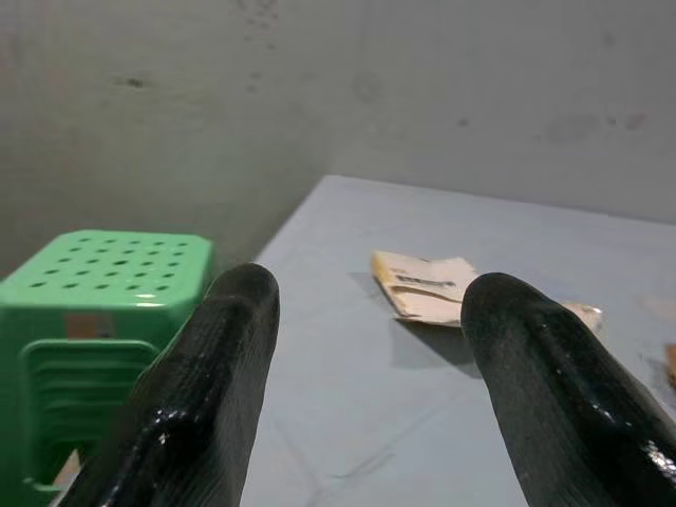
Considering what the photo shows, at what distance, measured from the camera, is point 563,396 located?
6.3 cm

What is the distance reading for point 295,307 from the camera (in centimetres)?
30.5

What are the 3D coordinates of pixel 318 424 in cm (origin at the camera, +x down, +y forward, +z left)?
(8.1, 20.4, 1.2)

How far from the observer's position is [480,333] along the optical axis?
95 mm

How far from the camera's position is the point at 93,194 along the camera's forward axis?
89.0 centimetres

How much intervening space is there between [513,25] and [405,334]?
2.491 ft

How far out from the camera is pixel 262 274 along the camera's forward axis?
3.70 inches

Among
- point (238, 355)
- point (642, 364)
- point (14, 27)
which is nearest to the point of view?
point (238, 355)

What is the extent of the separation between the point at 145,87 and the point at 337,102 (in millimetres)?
368

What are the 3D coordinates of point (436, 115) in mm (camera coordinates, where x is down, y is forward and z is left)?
(-264, 824, -180)

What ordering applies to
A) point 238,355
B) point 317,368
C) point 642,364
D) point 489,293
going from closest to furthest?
point 238,355 → point 489,293 → point 317,368 → point 642,364

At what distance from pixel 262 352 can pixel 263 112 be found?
798 mm

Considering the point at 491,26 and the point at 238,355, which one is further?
the point at 491,26

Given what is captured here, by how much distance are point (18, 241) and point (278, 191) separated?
1.994 ft

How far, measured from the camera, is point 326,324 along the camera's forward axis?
0.289 meters

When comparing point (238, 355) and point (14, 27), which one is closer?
point (238, 355)

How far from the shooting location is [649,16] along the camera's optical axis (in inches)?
31.25

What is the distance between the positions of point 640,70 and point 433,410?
885 mm

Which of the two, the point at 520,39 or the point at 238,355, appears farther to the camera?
the point at 520,39

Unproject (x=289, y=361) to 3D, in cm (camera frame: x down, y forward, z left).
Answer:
(6.2, 24.5, 3.0)

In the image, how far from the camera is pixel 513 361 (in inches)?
3.05

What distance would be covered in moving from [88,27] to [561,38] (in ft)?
2.904

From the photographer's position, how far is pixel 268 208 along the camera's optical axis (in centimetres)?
86.9
